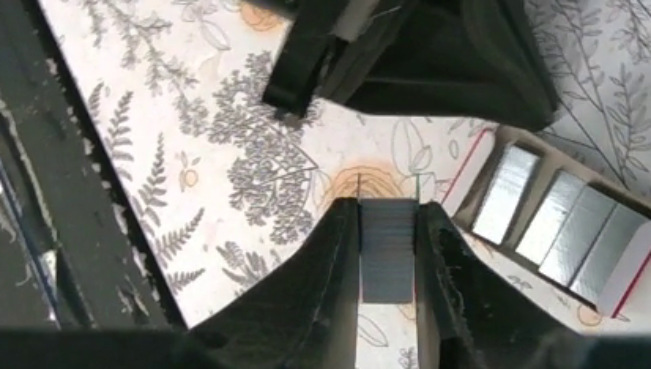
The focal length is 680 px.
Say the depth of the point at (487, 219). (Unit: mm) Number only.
255
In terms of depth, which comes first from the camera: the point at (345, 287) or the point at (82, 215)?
point at (345, 287)
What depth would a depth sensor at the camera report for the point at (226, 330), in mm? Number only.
79
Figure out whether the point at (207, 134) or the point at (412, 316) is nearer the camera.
point at (412, 316)
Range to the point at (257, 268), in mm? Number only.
315
